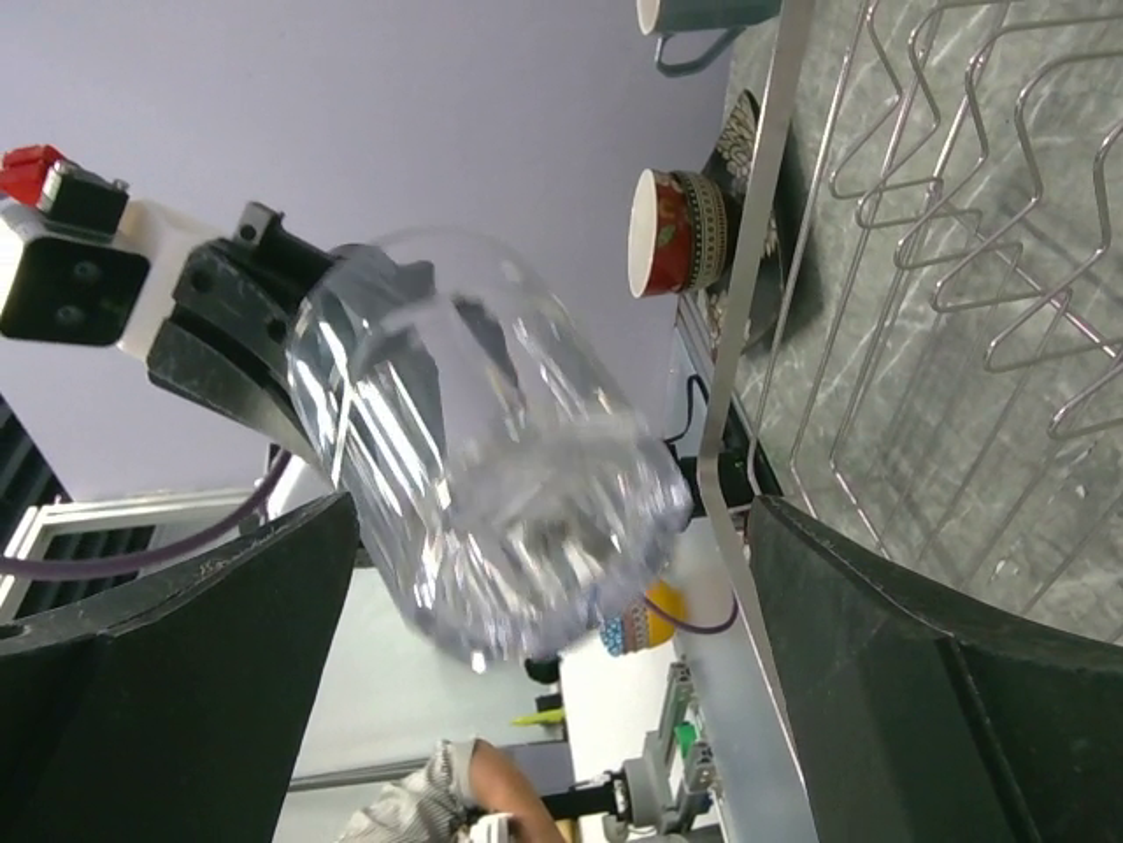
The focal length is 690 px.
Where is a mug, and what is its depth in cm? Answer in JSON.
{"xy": [679, 232], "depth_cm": 58.5}
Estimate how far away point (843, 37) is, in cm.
45.0
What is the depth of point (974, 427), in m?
0.357
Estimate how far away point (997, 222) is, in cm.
32.7
